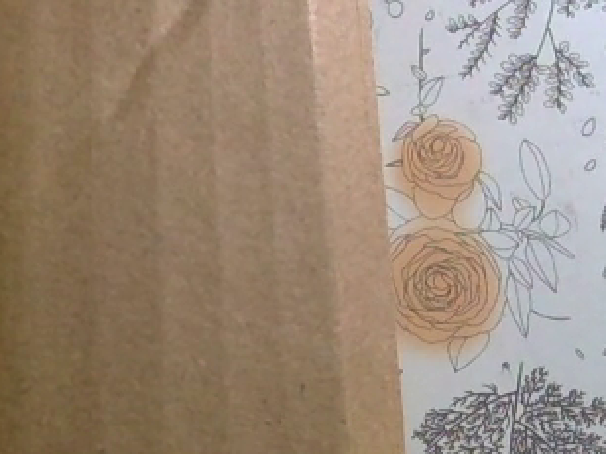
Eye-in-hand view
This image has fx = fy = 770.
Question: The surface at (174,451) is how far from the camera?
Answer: 0.073 metres

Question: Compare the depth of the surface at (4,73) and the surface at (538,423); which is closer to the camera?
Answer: The surface at (4,73)

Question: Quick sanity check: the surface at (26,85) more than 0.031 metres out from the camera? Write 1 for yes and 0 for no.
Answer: 1

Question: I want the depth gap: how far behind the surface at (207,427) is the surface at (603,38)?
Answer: 0.201 metres

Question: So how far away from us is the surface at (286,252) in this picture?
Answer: 0.081 metres

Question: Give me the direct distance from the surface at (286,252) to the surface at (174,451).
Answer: 0.023 metres

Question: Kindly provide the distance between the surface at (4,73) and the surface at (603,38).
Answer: 0.242 metres

